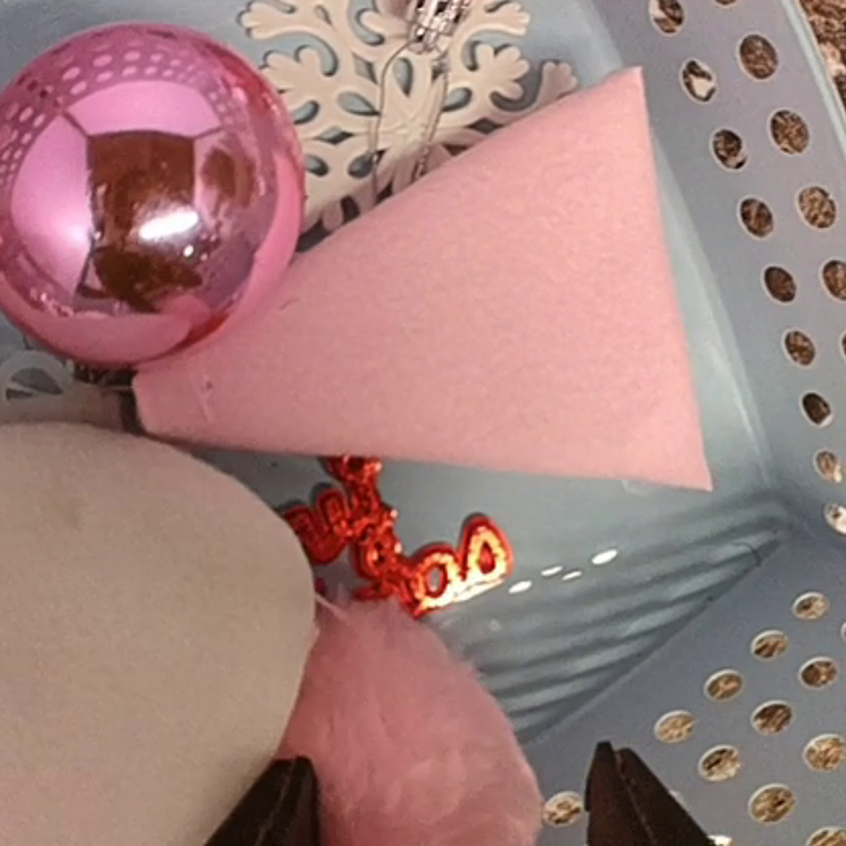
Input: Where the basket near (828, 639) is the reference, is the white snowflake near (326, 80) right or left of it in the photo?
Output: left
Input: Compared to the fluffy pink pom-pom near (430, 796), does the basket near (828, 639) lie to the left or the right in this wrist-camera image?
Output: right
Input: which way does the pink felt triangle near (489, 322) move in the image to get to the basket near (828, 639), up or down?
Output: down
